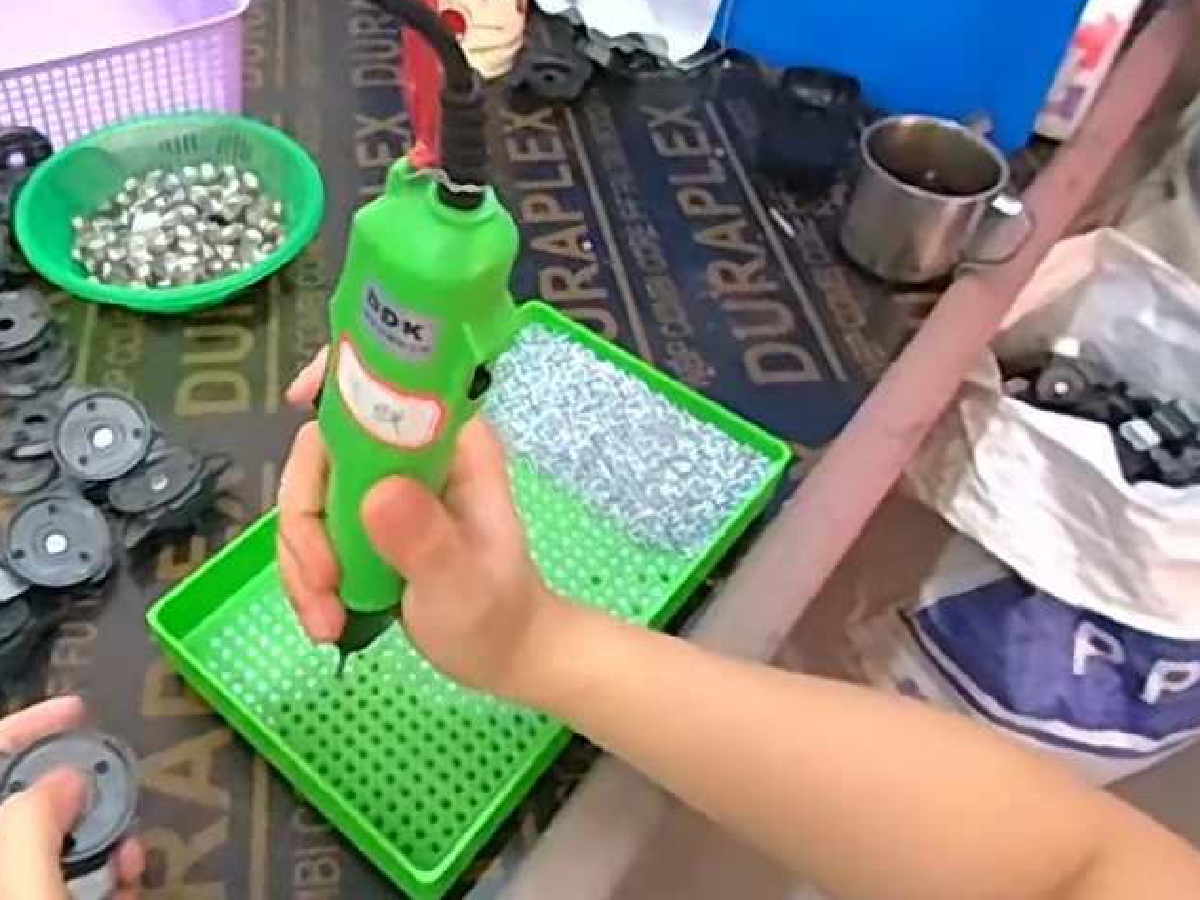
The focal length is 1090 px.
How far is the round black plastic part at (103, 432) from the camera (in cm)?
50.5
